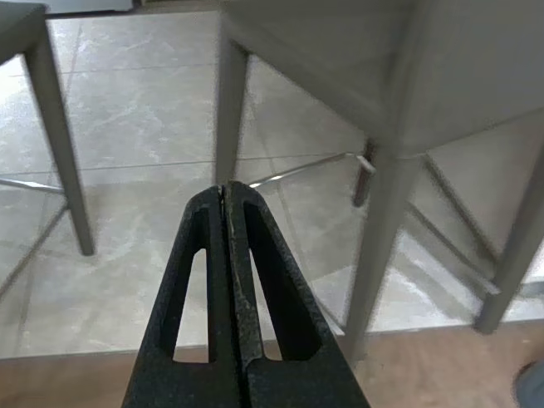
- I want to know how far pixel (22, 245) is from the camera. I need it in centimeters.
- Maybe 115.6 cm.
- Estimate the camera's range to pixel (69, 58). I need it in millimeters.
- 1878 mm or so.
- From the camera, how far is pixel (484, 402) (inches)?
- Roughly 38.4 in.
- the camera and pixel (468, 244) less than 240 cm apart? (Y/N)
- Y.
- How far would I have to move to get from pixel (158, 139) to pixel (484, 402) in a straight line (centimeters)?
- I'd say 102.2 cm.
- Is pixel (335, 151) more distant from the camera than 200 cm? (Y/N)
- N.
